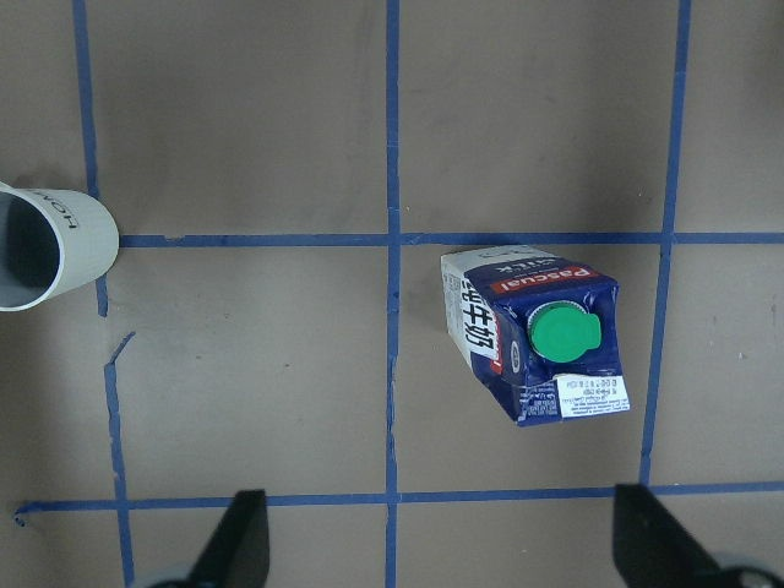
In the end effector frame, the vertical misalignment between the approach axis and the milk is 2.2 centimetres up.
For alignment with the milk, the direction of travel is right.
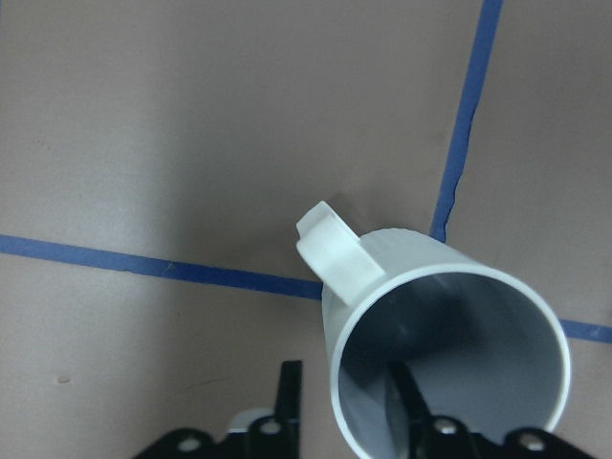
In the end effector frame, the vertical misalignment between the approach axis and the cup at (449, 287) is 1.7 centimetres up.
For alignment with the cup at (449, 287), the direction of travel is right.
